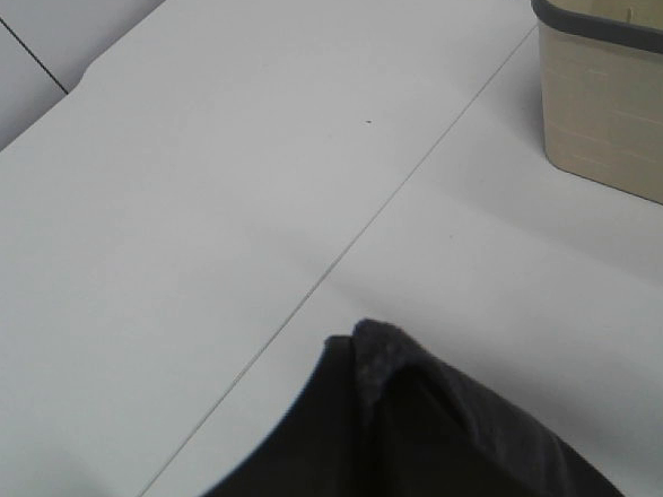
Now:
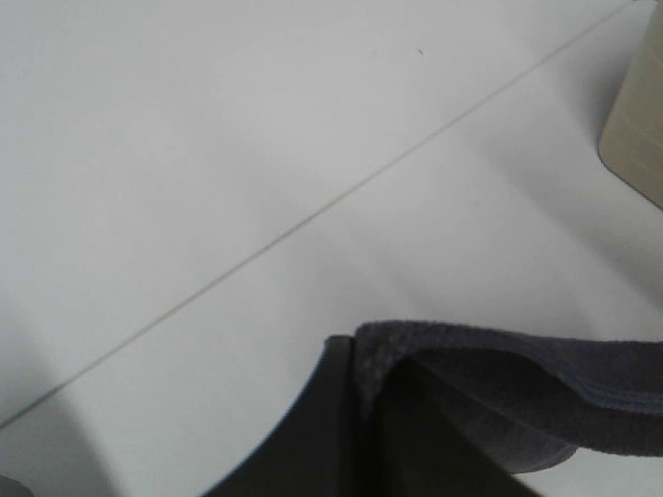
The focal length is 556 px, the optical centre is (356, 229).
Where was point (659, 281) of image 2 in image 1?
[637, 256]
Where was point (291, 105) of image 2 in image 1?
[272, 203]
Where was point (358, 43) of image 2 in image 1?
[314, 132]
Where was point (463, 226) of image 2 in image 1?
[448, 261]
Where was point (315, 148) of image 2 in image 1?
[302, 234]
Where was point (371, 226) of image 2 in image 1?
[368, 287]
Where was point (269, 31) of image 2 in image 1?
[237, 146]
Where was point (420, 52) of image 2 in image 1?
[369, 122]
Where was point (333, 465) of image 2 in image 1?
on the gripper
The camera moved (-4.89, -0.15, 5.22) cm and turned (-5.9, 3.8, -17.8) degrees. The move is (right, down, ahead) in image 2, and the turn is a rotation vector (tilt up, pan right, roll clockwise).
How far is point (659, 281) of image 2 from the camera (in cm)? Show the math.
Same point in image 1: (637, 256)
Lens distortion: small
Corrected for the turn = (637, 256) rotated by (5.9, -3.8, 17.8) degrees = (579, 276)
Shift in x = 579 - 659 = -80 px
Pixels from centre = 579 - 356 = 223 px
Depth = (focal length * move right - pixels from centre * move ahead) / shift = (556 * (-4.89) - 223 * 5.22) / (-80) = (-2718.84 - 1164.06) / (-80) = -3882.9 / (-80) = 48.5 cm
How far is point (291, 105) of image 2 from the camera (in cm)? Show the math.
Same point in image 1: (272, 203)
Lens distortion: small
Corrected for the turn = (272, 203) rotated by (5.9, -3.8, 17.8) degrees = (254, 114)
Shift in x = 254 - 291 = -37 px
Pixels from centre = 254 - 356 = -102 px
Depth = (focal length * move right - pixels from centre * move ahead) / shift = (556 * (-4.89) - (-102) * 5.22) / (-37) = (-2718.84 - (-532.44)) / (-37) = -2186.4 / (-37) = 59.1 cm
